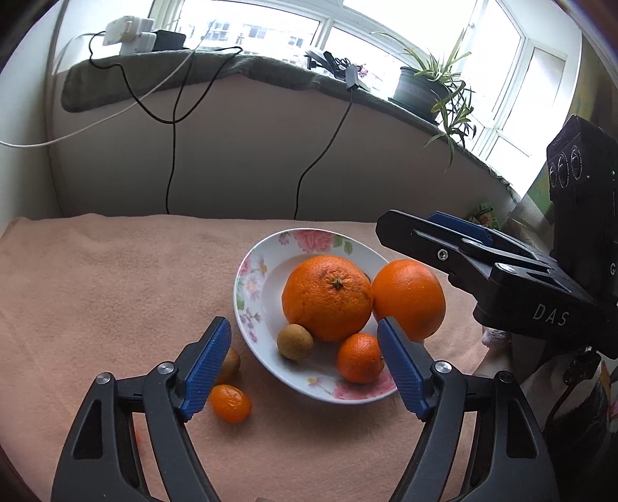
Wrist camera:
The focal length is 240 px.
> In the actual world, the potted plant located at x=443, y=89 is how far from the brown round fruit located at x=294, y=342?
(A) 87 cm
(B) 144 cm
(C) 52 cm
C
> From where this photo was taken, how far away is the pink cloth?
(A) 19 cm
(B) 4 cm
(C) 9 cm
A
